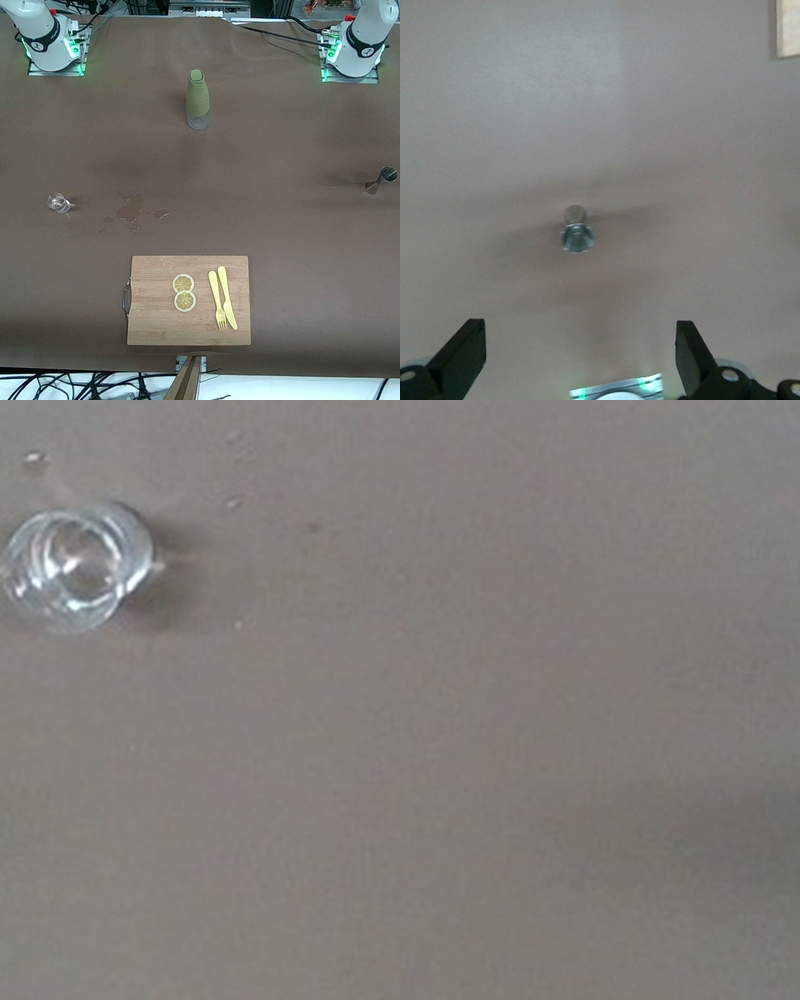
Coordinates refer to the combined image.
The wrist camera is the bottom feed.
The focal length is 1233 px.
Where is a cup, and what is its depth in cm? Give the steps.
Position in the image: (78, 569)
Edge pixels: (24, 612), (127, 508)
Size in pixels = √((127 - 24)² + (612 - 508)²) = 146 px
Real size ≈ 6.7 cm
Depth = focal length × real size / size in pixels = 1233 × 6.7 / 146 = 56.6 cm
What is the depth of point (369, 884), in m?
0.563
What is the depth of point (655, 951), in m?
0.558
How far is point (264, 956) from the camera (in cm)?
57.6
